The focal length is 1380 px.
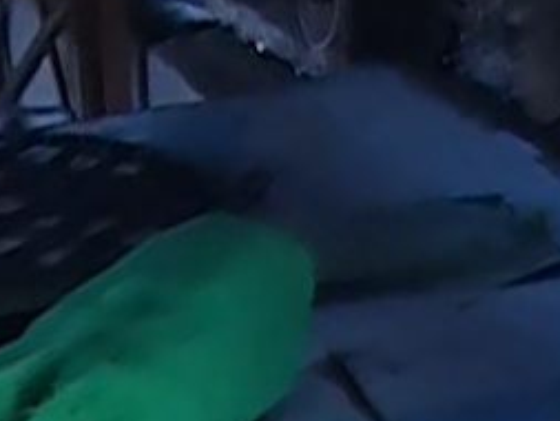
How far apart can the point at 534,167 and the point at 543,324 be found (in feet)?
0.69

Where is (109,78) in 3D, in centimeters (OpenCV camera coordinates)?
(-23.0, -17.7, 186.0)

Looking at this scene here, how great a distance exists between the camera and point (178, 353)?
0.51 metres

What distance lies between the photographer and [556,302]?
660 millimetres

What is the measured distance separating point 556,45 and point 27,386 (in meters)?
0.80

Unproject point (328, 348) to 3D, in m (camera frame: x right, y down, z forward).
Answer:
(0.022, 0.063, 0.629)

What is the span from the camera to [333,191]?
828 millimetres

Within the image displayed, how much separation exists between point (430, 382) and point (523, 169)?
261 millimetres

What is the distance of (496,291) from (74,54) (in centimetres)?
135.2

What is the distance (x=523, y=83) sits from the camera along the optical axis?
4.177 ft

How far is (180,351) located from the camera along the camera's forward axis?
510mm

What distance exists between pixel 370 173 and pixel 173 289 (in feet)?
1.11

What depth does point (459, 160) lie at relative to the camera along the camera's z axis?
84.5 centimetres

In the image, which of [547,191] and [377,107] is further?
[377,107]

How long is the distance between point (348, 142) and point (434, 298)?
249 millimetres

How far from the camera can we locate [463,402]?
0.58m

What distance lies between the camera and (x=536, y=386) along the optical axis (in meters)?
0.59

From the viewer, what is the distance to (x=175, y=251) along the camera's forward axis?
1.795ft

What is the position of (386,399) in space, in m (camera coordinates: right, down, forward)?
(0.045, 0.081, 0.586)
